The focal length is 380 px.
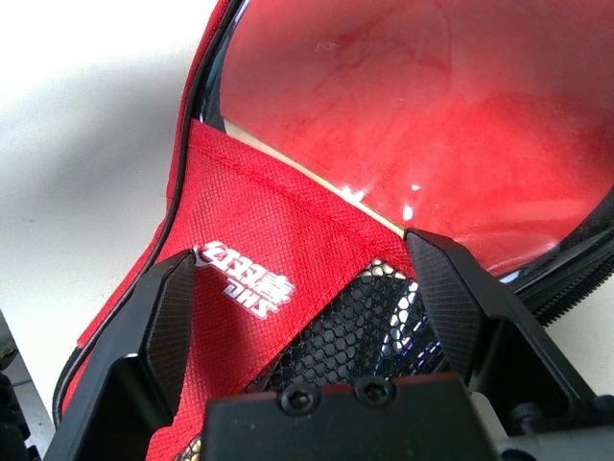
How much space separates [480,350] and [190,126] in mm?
141

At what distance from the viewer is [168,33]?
0.590 feet

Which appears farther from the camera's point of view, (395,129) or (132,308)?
(395,129)

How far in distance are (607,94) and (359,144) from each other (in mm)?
96

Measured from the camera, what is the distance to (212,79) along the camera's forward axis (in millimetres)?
169

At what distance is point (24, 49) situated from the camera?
185mm

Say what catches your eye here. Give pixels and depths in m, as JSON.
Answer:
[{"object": "ping-pong paddle", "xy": [432, 114], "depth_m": 0.155}]

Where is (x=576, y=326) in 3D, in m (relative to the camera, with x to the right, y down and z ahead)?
(0.107, 0.037, 0.146)

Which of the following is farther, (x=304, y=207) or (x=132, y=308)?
(x=304, y=207)

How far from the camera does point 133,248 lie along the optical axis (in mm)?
165

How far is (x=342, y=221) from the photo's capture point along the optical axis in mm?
148

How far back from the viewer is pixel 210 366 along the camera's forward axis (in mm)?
139

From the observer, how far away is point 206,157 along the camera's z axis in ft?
0.531

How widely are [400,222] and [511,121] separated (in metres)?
0.061

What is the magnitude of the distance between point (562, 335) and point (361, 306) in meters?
0.082

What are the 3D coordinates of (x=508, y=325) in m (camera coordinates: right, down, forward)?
(0.044, 0.020, 0.080)

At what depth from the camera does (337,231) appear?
0.485 feet
